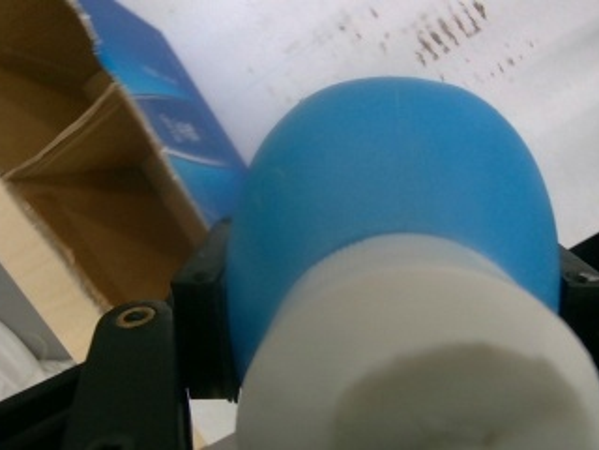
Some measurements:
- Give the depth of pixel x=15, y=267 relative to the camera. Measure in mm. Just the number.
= 490
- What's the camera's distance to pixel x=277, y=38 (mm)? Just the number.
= 382
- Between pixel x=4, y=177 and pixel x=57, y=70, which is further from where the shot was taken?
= pixel x=57, y=70
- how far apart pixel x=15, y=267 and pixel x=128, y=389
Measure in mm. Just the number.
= 516
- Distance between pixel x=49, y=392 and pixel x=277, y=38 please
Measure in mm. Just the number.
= 366
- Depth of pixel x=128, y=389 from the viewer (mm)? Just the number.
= 67
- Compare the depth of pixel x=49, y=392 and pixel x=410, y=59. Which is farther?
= pixel x=410, y=59
